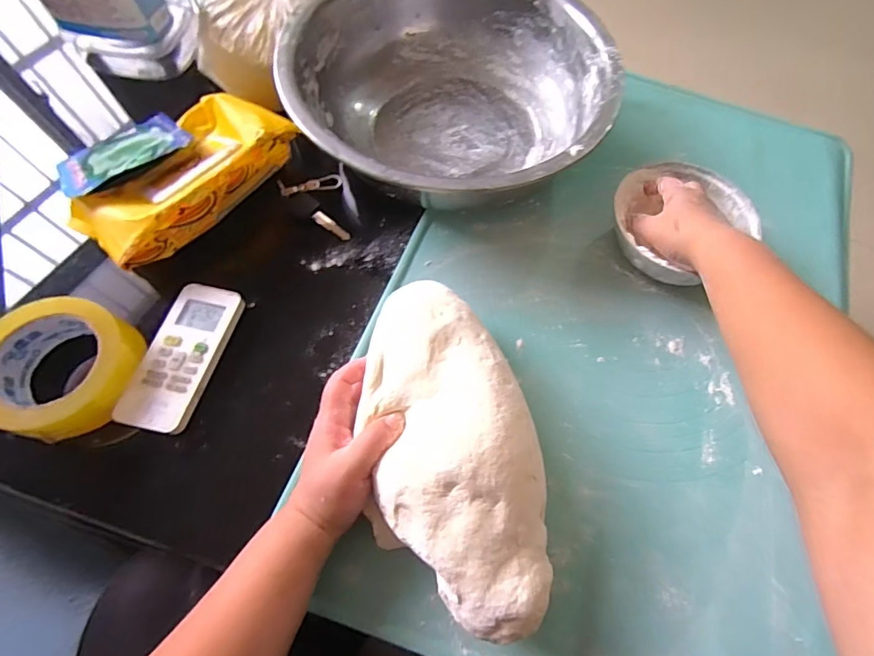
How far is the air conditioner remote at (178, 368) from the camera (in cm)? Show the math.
Opposite edges: (214, 287), (143, 429)
True span: about 14.0 cm
Span in pixels = sqrt((214 - 143)^2 + (429 - 287)^2) = 159 px
Focal length: about 460 px
Distance from the camera = focal length * true span / span in pixels = 460 * 14.0 / 159 = 40.5 cm
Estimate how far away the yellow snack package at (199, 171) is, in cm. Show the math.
Opposite edges: (99, 247), (272, 112)
True span: about 21.7 cm
Span in pixels = sqrt((272 - 99)^2 + (247 - 112)^2) = 219 px
Distance from the camera = focal length * true span / span in pixels = 460 * 21.7 / 219 = 45.6 cm
